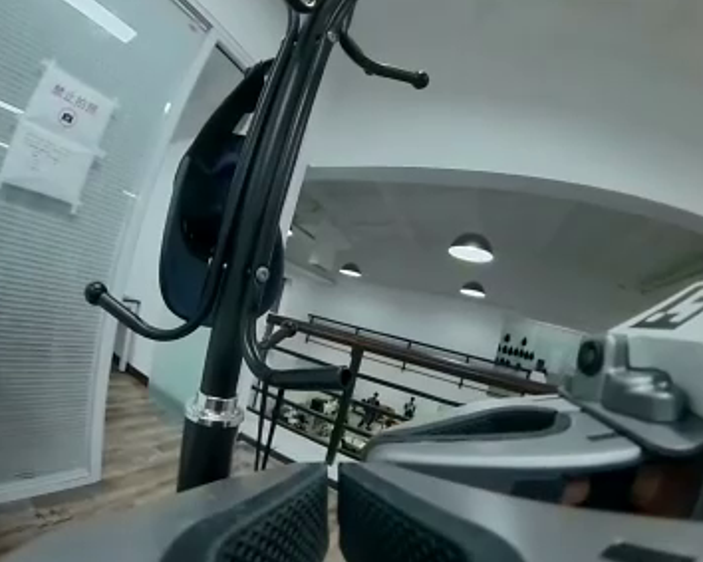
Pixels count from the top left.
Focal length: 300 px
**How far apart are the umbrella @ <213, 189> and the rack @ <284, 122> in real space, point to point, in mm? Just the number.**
95

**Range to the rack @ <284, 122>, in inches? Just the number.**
9.8

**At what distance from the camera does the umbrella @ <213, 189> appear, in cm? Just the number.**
27.3

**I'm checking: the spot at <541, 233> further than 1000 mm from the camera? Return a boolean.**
true

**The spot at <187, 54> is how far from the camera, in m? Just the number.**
1.167

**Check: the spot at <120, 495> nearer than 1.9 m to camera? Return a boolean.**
true

